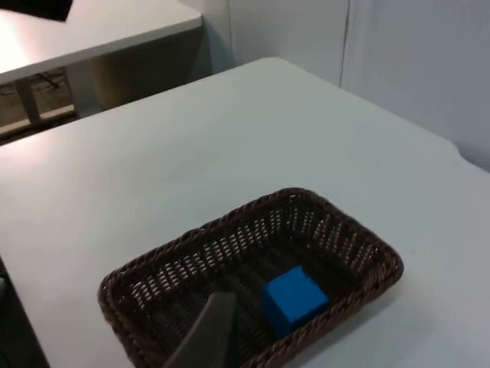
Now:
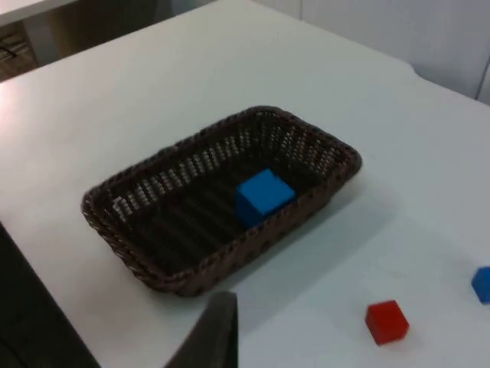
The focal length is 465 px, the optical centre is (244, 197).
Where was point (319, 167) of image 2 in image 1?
[355, 263]
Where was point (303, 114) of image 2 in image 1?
[339, 193]
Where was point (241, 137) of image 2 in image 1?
[271, 219]
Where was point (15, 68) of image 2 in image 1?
[57, 100]
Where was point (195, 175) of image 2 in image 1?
[220, 258]
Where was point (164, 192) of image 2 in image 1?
[186, 276]
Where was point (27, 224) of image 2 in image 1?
[42, 299]
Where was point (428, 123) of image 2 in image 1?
[474, 214]
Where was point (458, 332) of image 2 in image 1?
out of view
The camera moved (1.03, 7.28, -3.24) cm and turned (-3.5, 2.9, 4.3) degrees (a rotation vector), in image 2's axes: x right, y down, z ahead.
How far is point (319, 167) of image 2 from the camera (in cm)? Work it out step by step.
Same point in image 1: (355, 263)
Lens distortion: small
Without the rotation = (355, 263) rotated by (3.5, -2.9, -4.3) degrees = (333, 226)
Shift in y = 226 - 167 = 59 px
Pixels from centre = 226 - 197 = 29 px
Depth = (focal length × move down - pixels from centre × move ahead) / shift = (465 × 7.28 - 29 × (-3.24)) / 59 = (3385.2 - (-93.96)) / 59 = 3479.16 / 59 = 59.0 cm
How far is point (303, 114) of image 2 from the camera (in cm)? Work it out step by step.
Same point in image 1: (339, 193)
Lens distortion: small
Without the rotation = (339, 193) rotated by (3.5, -2.9, -4.3) degrees = (313, 159)
Shift in y = 159 - 114 = 45 px
Pixels from centre = 159 - 197 = -38 px
Depth = (focal length × move down - pixels from centre × move ahead) / shift = (465 × 7.28 - (-38) × (-3.24)) / 45 = (3385.2 - 123.12) / 45 = 3262.08 / 45 = 72.5 cm
